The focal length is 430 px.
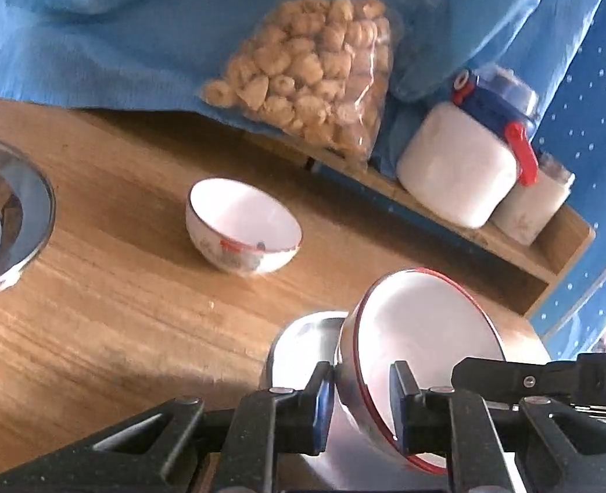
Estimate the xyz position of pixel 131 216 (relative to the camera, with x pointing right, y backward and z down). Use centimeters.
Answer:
(-12.7, -30.1, -2.3)

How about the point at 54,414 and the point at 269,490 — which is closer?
the point at 269,490

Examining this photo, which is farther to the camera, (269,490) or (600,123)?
(600,123)

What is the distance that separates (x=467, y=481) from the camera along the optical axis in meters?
0.059

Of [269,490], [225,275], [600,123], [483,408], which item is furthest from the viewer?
[600,123]

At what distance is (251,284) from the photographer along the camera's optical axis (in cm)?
30.5

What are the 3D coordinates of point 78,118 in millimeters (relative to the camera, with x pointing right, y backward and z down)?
(-228, -380, -128)

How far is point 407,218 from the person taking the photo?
56.2 centimetres

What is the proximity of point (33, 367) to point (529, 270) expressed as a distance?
48.0cm

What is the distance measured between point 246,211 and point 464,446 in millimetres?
282

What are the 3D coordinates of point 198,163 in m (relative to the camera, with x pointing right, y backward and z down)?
(-0.105, -0.419, -0.082)

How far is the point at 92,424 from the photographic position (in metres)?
0.165

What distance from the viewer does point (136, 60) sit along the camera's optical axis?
387 mm

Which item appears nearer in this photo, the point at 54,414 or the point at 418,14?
the point at 54,414

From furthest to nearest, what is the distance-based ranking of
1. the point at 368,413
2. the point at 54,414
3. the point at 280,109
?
the point at 280,109 > the point at 54,414 > the point at 368,413

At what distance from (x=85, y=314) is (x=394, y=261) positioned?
0.313 meters

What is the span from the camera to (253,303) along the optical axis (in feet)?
0.944

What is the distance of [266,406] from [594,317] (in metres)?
0.630

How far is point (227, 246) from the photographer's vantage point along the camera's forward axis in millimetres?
270

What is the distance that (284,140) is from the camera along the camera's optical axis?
0.404m

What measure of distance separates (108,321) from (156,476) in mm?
173

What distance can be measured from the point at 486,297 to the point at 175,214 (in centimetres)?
35.7

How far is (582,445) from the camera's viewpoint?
0.069m
